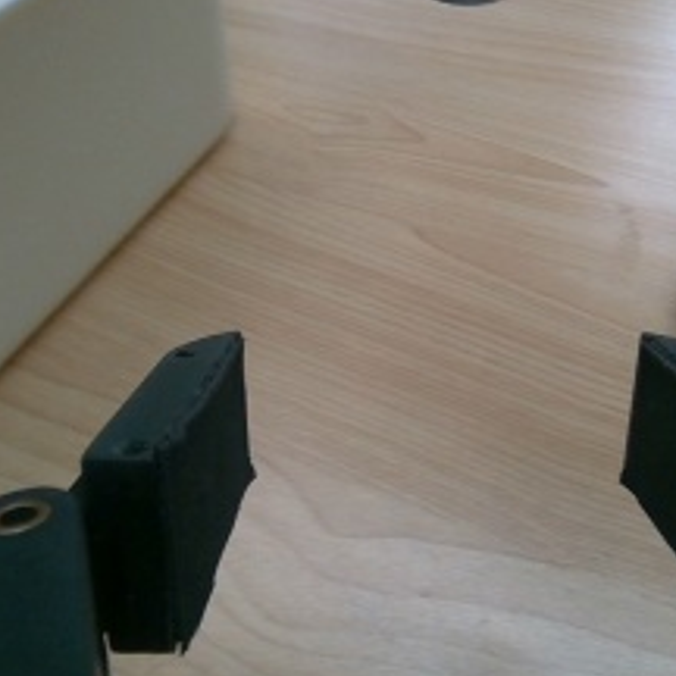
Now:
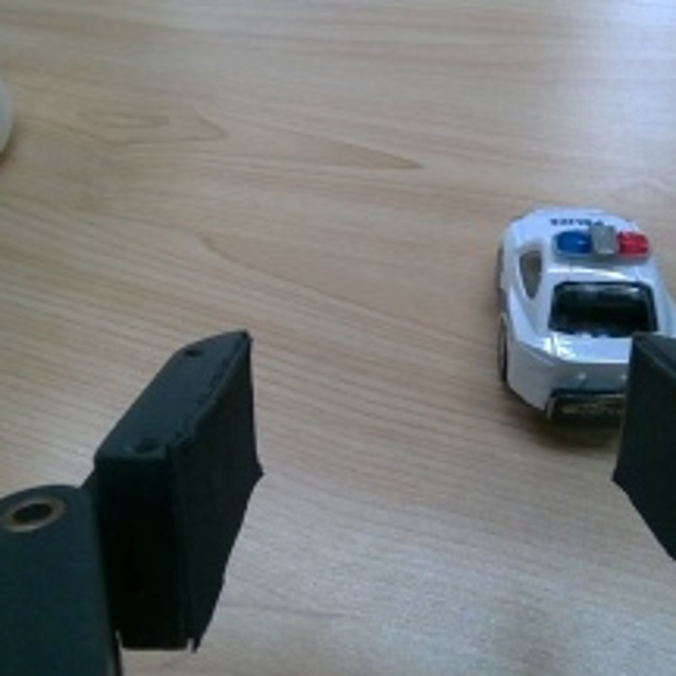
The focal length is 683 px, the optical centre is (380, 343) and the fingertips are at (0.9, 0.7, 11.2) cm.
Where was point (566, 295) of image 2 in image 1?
out of view
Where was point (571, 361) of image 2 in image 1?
out of view
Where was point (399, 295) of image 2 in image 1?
[598, 297]
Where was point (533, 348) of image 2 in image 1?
out of view
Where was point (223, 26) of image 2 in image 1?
[408, 39]
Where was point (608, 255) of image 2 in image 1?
out of view
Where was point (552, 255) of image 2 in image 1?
out of view
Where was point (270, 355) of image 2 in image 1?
[488, 338]
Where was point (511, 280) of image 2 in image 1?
out of view
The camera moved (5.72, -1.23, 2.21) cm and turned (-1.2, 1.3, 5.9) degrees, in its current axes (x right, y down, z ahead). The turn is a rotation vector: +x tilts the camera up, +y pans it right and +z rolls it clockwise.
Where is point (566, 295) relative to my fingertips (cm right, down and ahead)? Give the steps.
In image 1: out of view, so can't triangulate
Depth ≈ 15.4 cm
Right of the camera = (x - centre x) × depth / focal length = (566 - 380) × 15.4 / 683 = 4.2 cm
Down from the camera = (y - centre y) × depth / focal length = (295 - 343) × 15.4 / 683 = -1.1 cm
Offset = (right, down, depth) - fingertips = (4.2, -1.1, 15.4) - (0.9, 0.7, 11.2) = (3.3, -1.8, 4.2) cm
Is that point where the fingertips would close? no
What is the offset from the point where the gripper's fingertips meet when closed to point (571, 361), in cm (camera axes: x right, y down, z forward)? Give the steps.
In image 1: out of view, so can't triangulate
Depth ≈ 14.9 cm
Right of the camera = (x - centre x) × depth / focal length = (571 - 380) × 14.9 / 683 = 4.2 cm
Down from the camera = (y - centre y) × depth / focal length = (361 - 343) × 14.9 / 683 = 0.4 cm
Offset = (right, down, depth) - fingertips = (4.2, 0.4, 14.9) - (0.9, 0.7, 11.2) = (3.3, -0.3, 3.7) cm
Is that point where the fingertips would close? no
